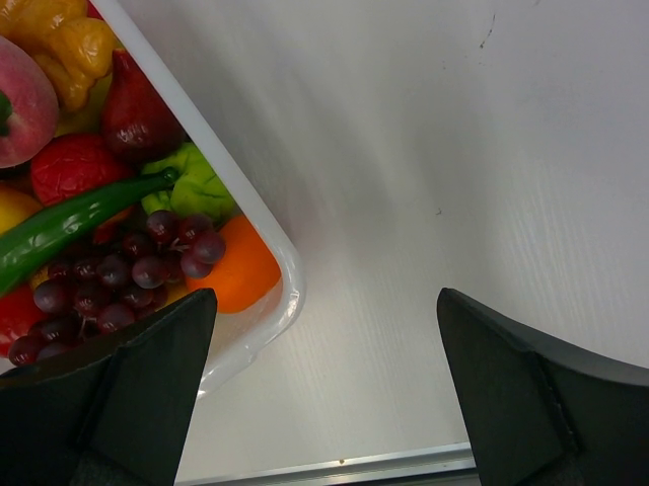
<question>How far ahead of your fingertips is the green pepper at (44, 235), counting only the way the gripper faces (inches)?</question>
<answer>about 3.1 inches</answer>
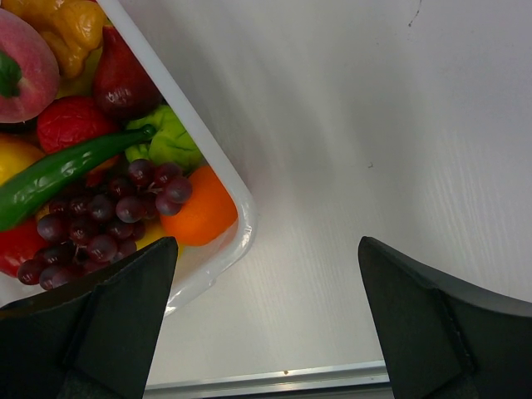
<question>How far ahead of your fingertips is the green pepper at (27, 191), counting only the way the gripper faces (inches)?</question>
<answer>about 3.3 inches</answer>
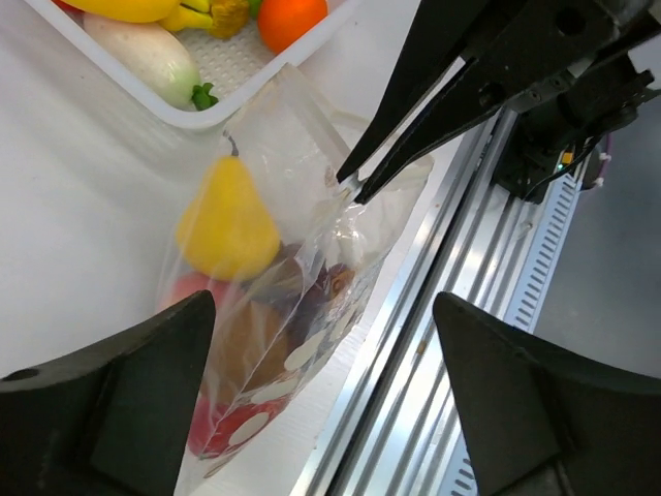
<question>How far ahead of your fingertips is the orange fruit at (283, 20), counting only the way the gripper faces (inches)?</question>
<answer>about 13.7 inches</answer>
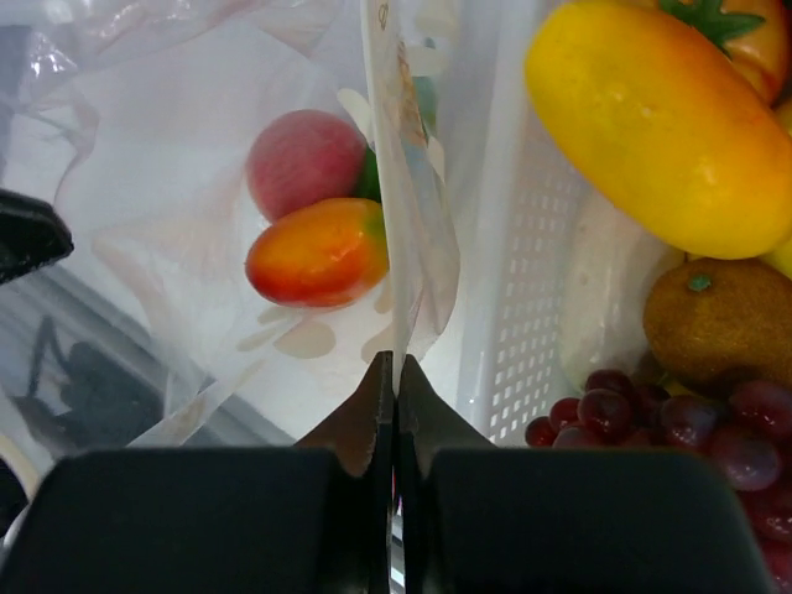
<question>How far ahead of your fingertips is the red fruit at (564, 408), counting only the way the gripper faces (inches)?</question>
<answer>about 1.1 inches</answer>
